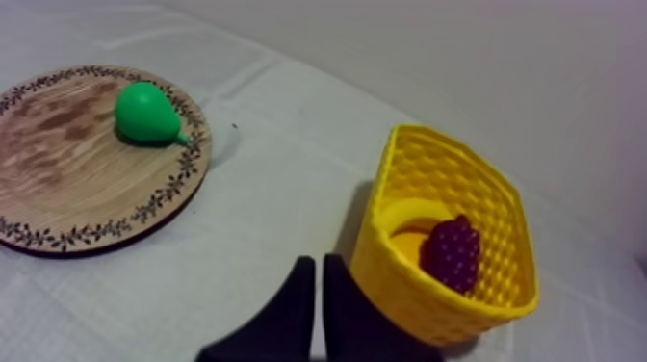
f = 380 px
Q1. Let me know the depth of the dark grapes at [450, 252].
A1. roughly 36.8 centimeters

Q2. Is the basket at [425, 297] more distant from the camera than 10 centimeters?
A2. yes

Q3. Compute the depth of the pear at [146, 114] in camera coordinates.
A3. roughly 34.5 centimeters

